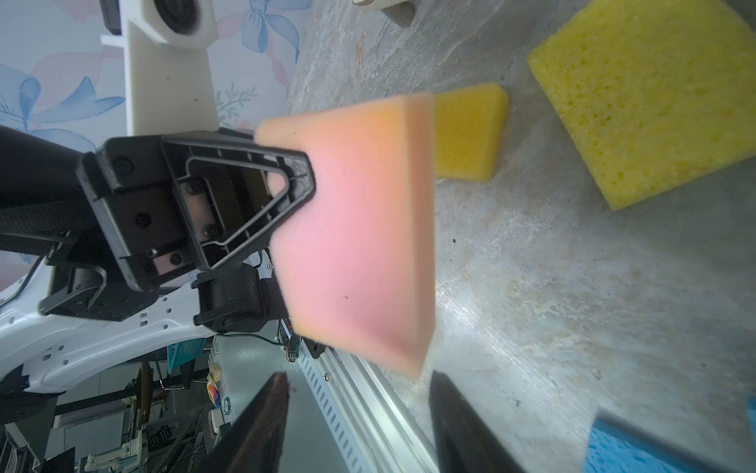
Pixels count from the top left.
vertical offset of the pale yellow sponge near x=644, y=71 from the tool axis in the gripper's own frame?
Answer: 9.8 cm up
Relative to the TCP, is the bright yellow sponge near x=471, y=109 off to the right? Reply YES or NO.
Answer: YES
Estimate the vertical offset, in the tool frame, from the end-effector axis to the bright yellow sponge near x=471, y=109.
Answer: 7.7 cm up
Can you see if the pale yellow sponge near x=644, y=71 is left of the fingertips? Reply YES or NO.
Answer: NO
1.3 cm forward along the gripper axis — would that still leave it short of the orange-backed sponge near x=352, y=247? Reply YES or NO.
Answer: YES
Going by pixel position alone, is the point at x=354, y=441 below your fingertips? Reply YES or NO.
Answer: YES
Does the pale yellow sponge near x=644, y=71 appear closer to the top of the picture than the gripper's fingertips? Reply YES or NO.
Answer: YES
